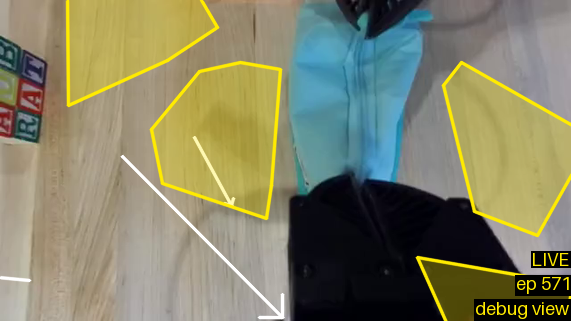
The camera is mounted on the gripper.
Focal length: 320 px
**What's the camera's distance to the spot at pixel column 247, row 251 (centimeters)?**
28.5

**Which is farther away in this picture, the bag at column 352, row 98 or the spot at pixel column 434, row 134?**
spot at pixel column 434, row 134

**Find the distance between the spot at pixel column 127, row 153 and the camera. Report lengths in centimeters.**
31.9

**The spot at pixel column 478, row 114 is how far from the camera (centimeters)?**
27.8

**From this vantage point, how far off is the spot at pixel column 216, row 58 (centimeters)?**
32.3

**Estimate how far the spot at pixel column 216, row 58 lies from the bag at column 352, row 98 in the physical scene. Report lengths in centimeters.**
16.9

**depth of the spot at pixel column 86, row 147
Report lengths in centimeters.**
32.7

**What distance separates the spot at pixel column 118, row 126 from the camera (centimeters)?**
32.6

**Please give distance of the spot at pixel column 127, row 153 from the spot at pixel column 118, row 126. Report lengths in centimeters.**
3.1

